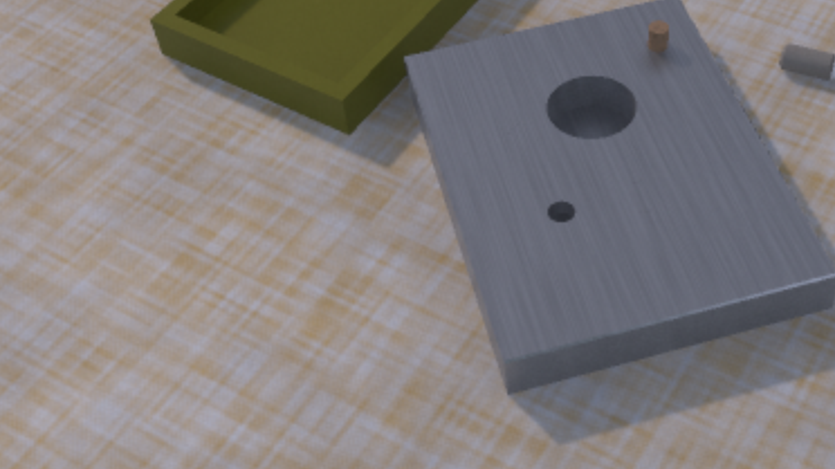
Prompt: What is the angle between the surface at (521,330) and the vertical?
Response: 90 degrees

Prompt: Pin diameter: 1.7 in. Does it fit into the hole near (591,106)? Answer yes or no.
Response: No

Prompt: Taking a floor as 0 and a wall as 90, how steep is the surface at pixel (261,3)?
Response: 0 degrees

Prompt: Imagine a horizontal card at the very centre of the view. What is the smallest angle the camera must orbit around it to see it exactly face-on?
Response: 40 degrees

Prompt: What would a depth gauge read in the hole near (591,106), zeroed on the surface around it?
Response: 0.4 in

